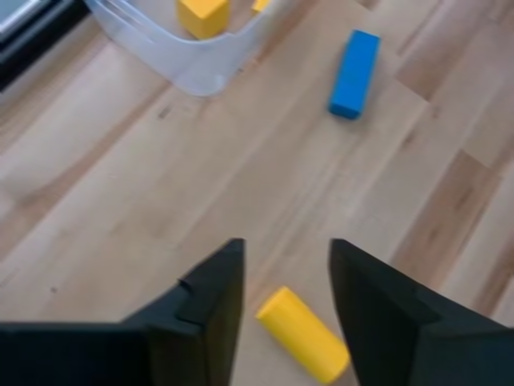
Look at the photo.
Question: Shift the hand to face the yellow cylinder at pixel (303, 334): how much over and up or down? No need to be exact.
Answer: 17 mm to the right and 104 mm down.

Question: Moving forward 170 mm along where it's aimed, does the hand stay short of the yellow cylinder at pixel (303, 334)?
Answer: No.

